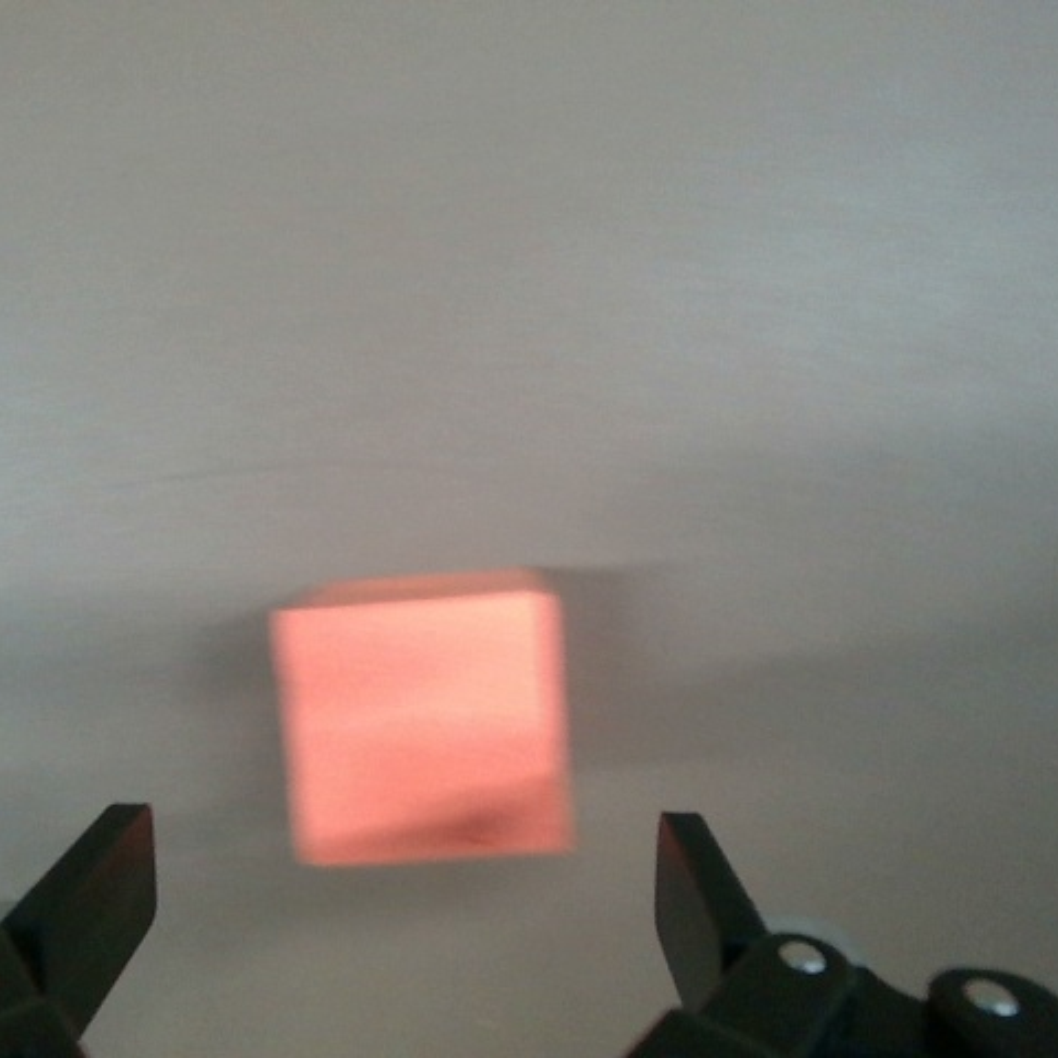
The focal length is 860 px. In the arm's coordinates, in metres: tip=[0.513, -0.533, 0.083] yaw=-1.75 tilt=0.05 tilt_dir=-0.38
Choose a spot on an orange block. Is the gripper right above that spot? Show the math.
Orange block: pixel (417, 682)
Spot straight below the gripper: (413, 813)
Offset right in the picture ≈ 0.002 m
Offset up in the picture ≈ 0.030 m
Picture right, in the arm's axes = (cos(yaw), sin(yaw)) = (cos(-1.75), sin(-1.75)) = (-0.178, -0.984)
Picture up, in the arm's axes = (-sin(yaw), cos(yaw)) = (0.984, -0.178)
Move = offset right × picture right + offset up × picture up = 0.002 × (-0.178, -0.984) + 0.030 × (0.984, -0.178) = (0.029, -0.007) m
Target = tip + move = (0.513, -0.533) + (0.029, -0.007) = (0.542, -0.540) m
Distance to move = √(0.029² + (-0.007)²) = 0.030 m
Lined up (within 0.02 m)? 0.030 ≥ 0.02, so no
